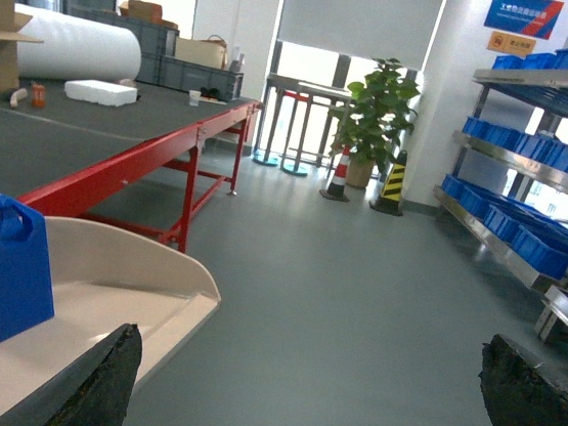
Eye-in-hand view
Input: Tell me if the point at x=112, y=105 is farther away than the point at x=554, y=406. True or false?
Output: true
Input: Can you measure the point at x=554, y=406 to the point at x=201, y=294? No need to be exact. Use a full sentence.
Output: The point at x=554, y=406 and the point at x=201, y=294 are 0.30 m apart.
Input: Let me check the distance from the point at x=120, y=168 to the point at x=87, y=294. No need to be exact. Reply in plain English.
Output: Straight-line distance, the point at x=120, y=168 to the point at x=87, y=294: 0.99 m.
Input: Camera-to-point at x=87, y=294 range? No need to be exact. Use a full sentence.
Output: The estimated depth of the point at x=87, y=294 from the camera is 0.33 m.
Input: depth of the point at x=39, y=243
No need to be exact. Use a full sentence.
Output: Along the camera's viewing axis, the point at x=39, y=243 is 0.28 m out.
